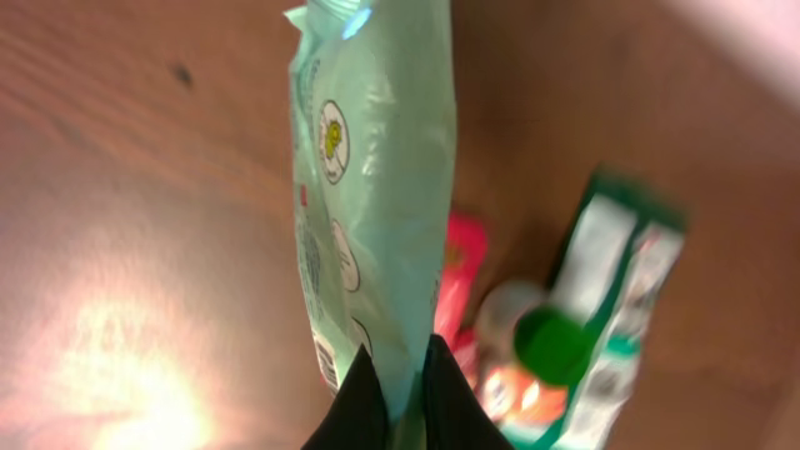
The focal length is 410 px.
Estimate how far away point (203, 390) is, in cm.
32.4
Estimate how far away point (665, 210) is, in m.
0.420
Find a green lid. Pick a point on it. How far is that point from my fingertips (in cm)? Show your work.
Where the fingertips would meet: pixel (395, 372), depth: about 9.5 cm
Green lid: pixel (554, 345), depth: about 30.8 cm
Ahead = object depth - fingertip depth = 30.8 - 9.5 = 21.3 cm
Right of the fingertips: about 12.1 cm
Down from the fingertips: about 5.9 cm
Straight-line distance = sqrt(ahead^2 + right^2 + down^2) = sqrt(21.3^2 + 12.1^2 + 5.9^2) = 25.2 cm
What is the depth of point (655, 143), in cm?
40.6
